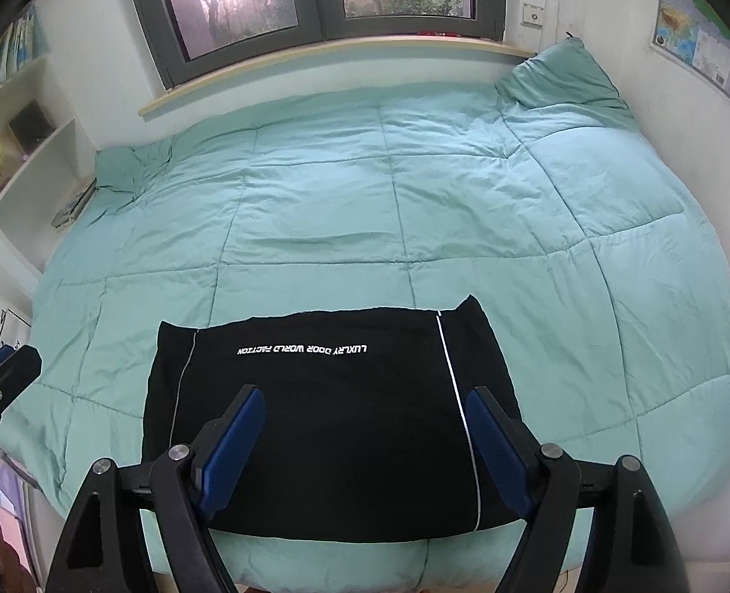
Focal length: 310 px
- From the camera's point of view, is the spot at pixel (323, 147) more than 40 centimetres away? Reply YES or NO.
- YES
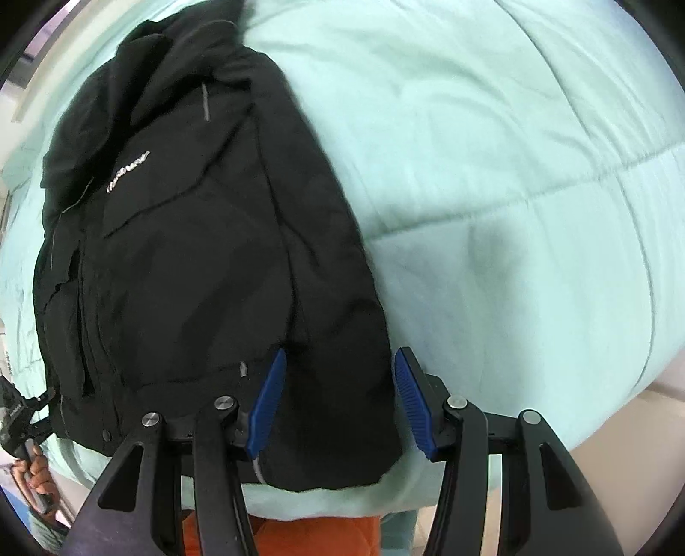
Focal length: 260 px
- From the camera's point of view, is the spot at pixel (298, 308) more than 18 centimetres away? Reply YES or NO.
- NO
